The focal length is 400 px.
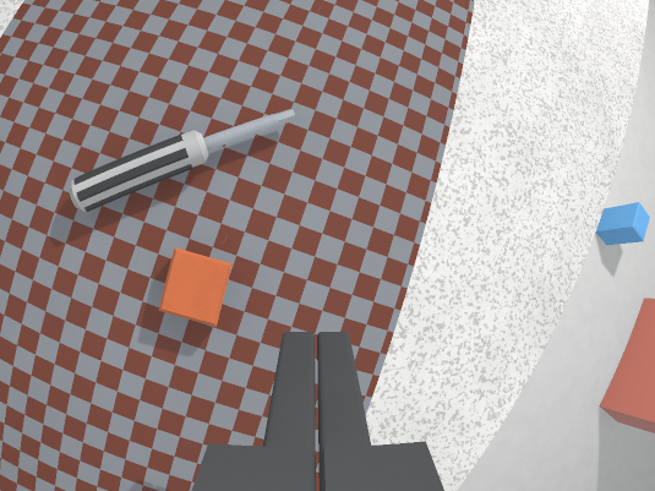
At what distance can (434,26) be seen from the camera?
241 millimetres

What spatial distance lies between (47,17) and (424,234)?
277 mm

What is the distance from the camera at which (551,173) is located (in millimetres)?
256

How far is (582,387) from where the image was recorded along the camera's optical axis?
1.392 m

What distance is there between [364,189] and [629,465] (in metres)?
2.360

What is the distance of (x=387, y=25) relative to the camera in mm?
233

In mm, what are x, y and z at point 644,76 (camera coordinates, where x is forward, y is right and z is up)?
(1673, 1858, 962)

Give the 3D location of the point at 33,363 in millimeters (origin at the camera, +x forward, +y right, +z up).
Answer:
(173, -161, -66)

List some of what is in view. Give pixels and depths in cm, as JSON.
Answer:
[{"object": "block", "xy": [195, 287], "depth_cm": 18.3}, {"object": "screwdriver", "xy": [159, 162], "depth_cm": 17.9}]

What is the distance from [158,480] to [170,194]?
0.160 metres

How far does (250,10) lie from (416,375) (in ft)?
0.790

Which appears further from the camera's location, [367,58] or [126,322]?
[367,58]

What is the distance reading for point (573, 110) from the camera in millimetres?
268

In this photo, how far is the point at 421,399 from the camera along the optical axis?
222mm

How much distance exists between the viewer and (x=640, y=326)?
145.0 centimetres

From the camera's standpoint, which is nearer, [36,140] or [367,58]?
[36,140]

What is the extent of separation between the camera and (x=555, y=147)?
0.849ft
